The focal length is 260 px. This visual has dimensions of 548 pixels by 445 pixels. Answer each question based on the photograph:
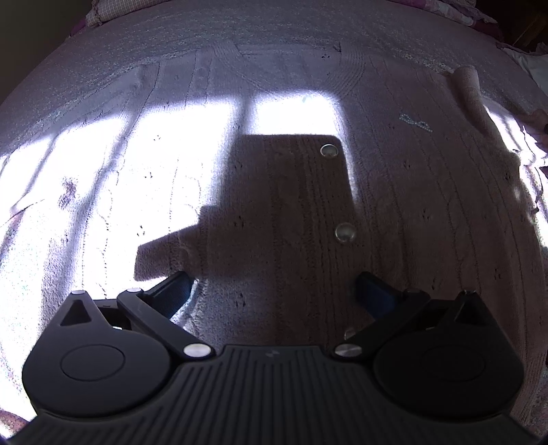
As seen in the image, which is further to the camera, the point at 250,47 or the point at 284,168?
the point at 250,47

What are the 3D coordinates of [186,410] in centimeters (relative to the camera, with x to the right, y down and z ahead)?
(-1.8, 3.9, 3.8)

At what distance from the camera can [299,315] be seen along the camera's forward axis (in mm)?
130

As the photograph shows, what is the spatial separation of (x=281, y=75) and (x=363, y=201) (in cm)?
17.2

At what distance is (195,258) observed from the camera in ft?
0.48

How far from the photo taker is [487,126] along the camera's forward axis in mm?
216

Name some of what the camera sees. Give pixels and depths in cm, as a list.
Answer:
- small pink knit cardigan [411, 212]: 16.0 cm

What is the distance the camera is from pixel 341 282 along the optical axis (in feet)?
0.45

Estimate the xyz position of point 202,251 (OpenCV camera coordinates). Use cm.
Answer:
(-4.3, 2.2, 14.9)

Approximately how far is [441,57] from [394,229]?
0.40 m

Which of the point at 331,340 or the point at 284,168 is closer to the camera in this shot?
the point at 331,340

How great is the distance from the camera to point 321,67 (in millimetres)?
259

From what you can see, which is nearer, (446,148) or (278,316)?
(278,316)

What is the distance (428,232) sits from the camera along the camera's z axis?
152 mm

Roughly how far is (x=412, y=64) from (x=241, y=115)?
0.26m

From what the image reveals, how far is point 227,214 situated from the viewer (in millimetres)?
161

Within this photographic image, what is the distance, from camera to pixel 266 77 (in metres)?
0.24

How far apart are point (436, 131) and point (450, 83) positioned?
144 mm
